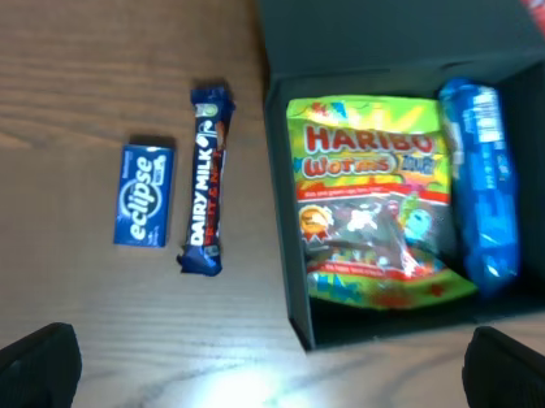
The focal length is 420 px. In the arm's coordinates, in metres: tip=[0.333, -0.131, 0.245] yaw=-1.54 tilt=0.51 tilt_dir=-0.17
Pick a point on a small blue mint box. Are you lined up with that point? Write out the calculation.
Small blue mint box: pixel (142, 213)
Going straight down, the gripper lands at: (230, 252)
Error right in the picture ≈ -0.069 m
Error up in the picture ≈ 0.031 m
Picture right, in the arm's axes = (cos(yaw), sin(yaw)) = (cos(-1.54), sin(-1.54)) = (0.031, -1.000)
Picture up, in the arm's axes = (-sin(yaw), cos(yaw)) = (1.000, 0.031)
Move = error right × picture right + error up × picture up = -0.069 × (0.031, -1.000) + 0.031 × (1.000, 0.031) = (0.029, 0.070) m
Goal = tip + move = (0.333, -0.131) + (0.029, 0.070) = (0.362, -0.061) m
Length of the move = √(0.029² + 0.070²) = 0.076 m
Lined up (within 0.02 m)? 0.076 ≥ 0.02, so no
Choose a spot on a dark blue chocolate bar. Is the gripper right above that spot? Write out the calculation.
Dark blue chocolate bar: pixel (200, 259)
Going straight down, the gripper lands at: (230, 252)
Error right in the picture ≈ -0.024 m
Error up in the picture ≈ -0.003 m
Picture right, in the arm's axes = (cos(yaw), sin(yaw)) = (cos(-1.54), sin(-1.54)) = (0.031, -1.000)
Picture up, in the arm's axes = (-sin(yaw), cos(yaw)) = (1.000, 0.031)
Move = error right × picture right + error up × picture up = -0.024 × (0.031, -1.000) + (-0.003) × (1.000, 0.031) = (-0.004, 0.024) m
Goal = tip + move = (0.333, -0.131) + (-0.004, 0.024) = (0.329, -0.107) m
Length of the move = √((-0.004)² + 0.024²) = 0.024 m
Lined up (within 0.02 m)? 0.024 ≥ 0.02, so no
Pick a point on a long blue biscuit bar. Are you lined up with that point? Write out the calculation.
Long blue biscuit bar: pixel (483, 168)
Going straight down, the gripper lands at: (230, 252)
Error right in the picture ≈ 0.190 m
Error up in the picture ≈ 0.069 m
Picture right, in the arm's axes = (cos(yaw), sin(yaw)) = (cos(-1.54), sin(-1.54)) = (0.031, -1.000)
Picture up, in the arm's axes = (-sin(yaw), cos(yaw)) = (1.000, 0.031)
Move = error right × picture right + error up × picture up = 0.190 × (0.031, -1.000) + 0.069 × (1.000, 0.031) = (0.075, -0.188) m
Goal = tip + move = (0.333, -0.131) + (0.075, -0.188) = (0.408, -0.319) m
Length of the move = √(0.075² + (-0.188)²) = 0.202 m
Lined up (within 0.02 m)? 0.202 ≥ 0.02, so no
